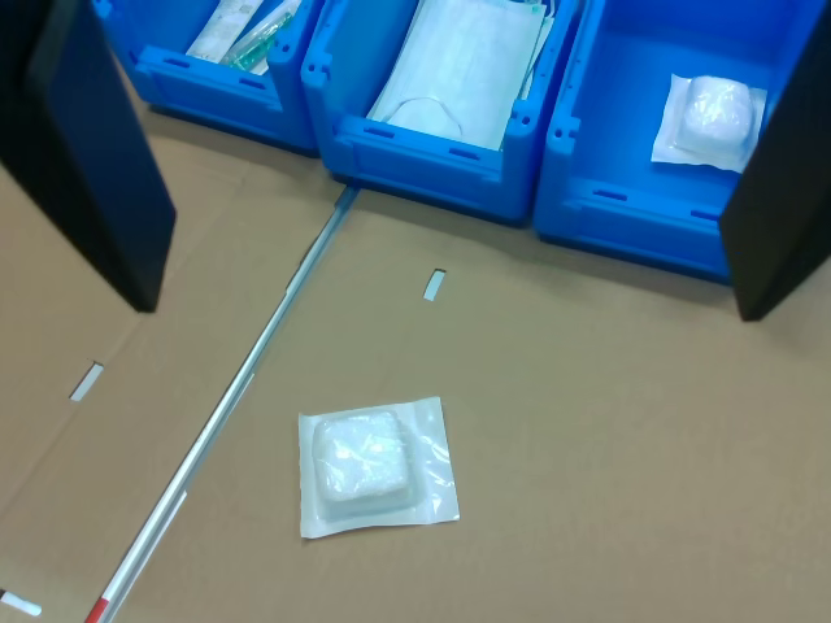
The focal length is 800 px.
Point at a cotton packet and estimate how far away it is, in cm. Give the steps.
Position in the image: (377, 467)
Endpoints: (300, 477), (450, 458)
Apparent span = sqrt((450 - 300)^2 + (477 - 458)^2) = 151 px
Actual span ≈ 8.5 cm
Depth = focal length * actual span / apparent span = 800 * 8.5 / 151 = 45.0 cm
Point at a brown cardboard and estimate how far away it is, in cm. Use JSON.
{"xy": [639, 434], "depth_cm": 47.1}
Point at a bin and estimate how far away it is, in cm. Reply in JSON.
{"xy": [151, 33], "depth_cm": 58.9}
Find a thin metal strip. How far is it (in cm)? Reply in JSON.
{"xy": [143, 548], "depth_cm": 42.8}
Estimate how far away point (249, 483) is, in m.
0.45
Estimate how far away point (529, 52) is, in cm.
59.6
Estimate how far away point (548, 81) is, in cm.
48.0
